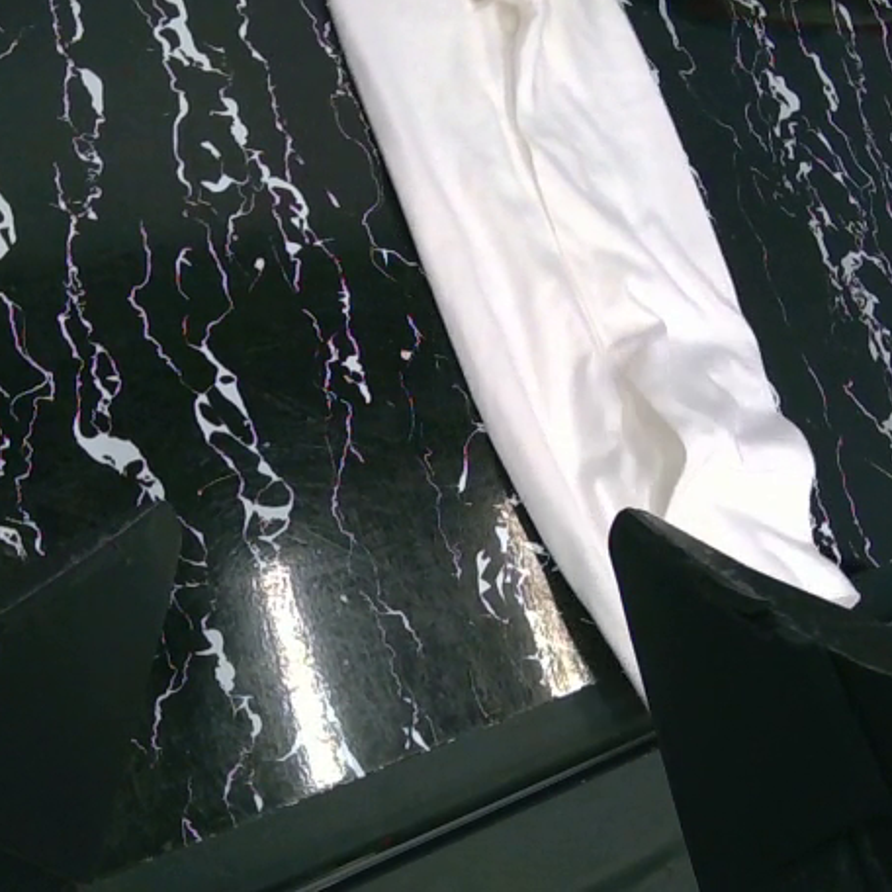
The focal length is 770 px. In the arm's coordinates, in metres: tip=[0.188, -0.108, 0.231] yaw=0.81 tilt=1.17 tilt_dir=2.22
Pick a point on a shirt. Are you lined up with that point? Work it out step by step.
Shirt: at (597, 286)
Going straight down, the gripper lands at: (231, 592)
Gap right in the image ≈ 0.206 m
Gap up in the image ≈ 0.189 m
Image right, in the arm's axes = (cos(yaw), sin(yaw)) = (cos(0.81), sin(0.81)) = (0.689, 0.724)
Image up, in the arm's axes = (-sin(yaw), cos(yaw)) = (-0.724, 0.689)
Move = gap right × image right + gap up × image up = 0.206 × (0.689, 0.724) + 0.189 × (-0.724, 0.689) = (0.005, 0.279) m
Goal = tip + move = (0.188, -0.108) + (0.005, 0.279) = (0.193, 0.171) m
Length of the move = √(0.005² + 0.279²) = 0.279 m
Lined up (within 0.02 m)? 0.279 ≥ 0.02, so no
